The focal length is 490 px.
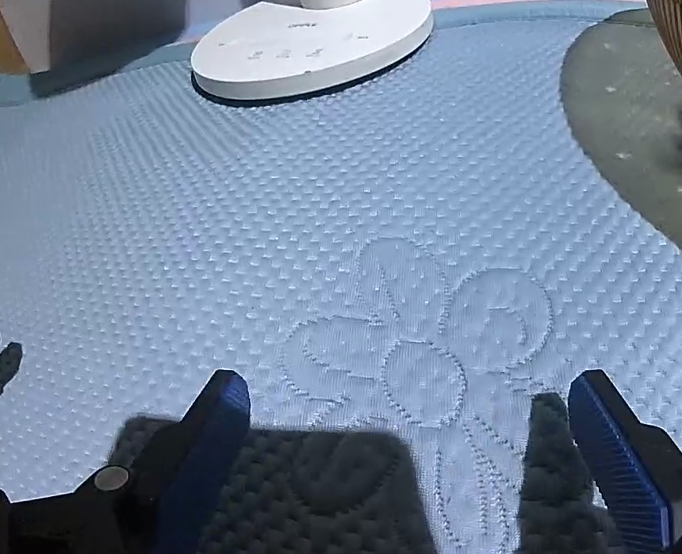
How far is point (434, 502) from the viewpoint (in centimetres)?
11.5

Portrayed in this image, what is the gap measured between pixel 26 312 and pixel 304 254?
13.6cm

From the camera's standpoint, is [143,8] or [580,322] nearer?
[580,322]

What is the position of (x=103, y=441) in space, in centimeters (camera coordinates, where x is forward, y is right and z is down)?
(14.6, -8.1, 5.6)

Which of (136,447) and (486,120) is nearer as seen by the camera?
(136,447)

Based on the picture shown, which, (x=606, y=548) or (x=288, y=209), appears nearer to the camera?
(x=606, y=548)

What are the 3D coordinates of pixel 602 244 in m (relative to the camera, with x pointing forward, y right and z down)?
(0.150, 0.089, -0.010)

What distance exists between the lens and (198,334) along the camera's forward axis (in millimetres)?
165

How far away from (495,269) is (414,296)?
0.028 m

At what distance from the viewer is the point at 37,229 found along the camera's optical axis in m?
0.229

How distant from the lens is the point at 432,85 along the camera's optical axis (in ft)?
0.748

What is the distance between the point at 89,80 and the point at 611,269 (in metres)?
0.385

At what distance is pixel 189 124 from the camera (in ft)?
0.836

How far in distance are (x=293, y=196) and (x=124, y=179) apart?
0.341ft

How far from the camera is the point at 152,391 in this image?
0.154 m

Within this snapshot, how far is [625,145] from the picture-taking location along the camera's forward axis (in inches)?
6.93

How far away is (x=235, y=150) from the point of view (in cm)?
22.7

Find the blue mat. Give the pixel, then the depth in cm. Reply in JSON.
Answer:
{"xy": [319, 177], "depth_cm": 20.2}
